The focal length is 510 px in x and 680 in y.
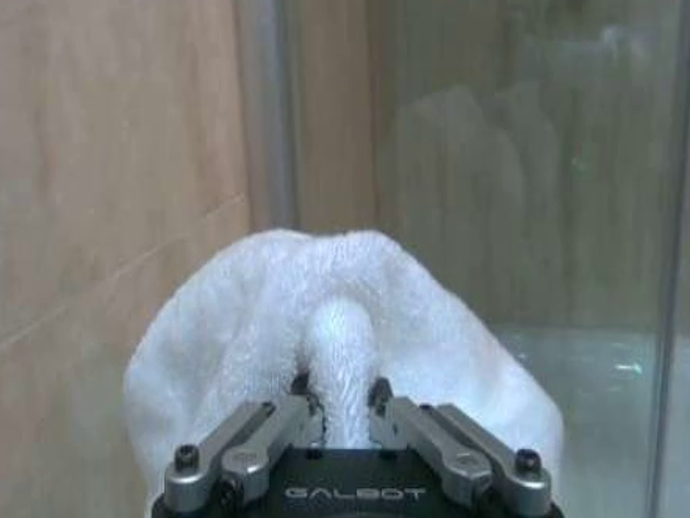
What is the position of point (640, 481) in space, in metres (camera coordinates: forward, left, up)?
(0.537, -0.294, -0.165)

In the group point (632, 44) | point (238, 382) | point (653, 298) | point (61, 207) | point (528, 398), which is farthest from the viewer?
point (653, 298)

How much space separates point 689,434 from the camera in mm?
521

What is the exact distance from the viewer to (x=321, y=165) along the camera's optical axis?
21.89 inches

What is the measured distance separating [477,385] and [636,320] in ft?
1.135

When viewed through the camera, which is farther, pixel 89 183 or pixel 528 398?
pixel 89 183

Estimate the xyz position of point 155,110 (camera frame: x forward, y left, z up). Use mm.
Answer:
(396, 151, 89)

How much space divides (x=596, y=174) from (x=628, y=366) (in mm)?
146

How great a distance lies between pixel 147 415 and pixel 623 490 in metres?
0.495

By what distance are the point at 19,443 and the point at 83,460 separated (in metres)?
0.055

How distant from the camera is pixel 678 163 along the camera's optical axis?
1.579 ft

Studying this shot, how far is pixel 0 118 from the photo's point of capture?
10.53 inches

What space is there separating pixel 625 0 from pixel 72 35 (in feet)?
1.470

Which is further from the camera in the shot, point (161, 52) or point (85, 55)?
point (161, 52)

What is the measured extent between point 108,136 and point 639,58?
44.3 centimetres

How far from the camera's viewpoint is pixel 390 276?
0.740ft

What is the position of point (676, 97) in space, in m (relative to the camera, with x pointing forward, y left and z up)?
(0.460, -0.290, 0.106)

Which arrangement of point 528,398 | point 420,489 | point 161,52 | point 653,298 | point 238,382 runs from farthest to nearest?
1. point 653,298
2. point 161,52
3. point 528,398
4. point 238,382
5. point 420,489

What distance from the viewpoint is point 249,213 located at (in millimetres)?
550

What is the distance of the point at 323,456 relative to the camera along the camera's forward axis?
6.11 inches

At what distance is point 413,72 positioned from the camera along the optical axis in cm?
65.3

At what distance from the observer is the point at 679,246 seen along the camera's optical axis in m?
0.489

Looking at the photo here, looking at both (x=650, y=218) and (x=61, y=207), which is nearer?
(x=61, y=207)
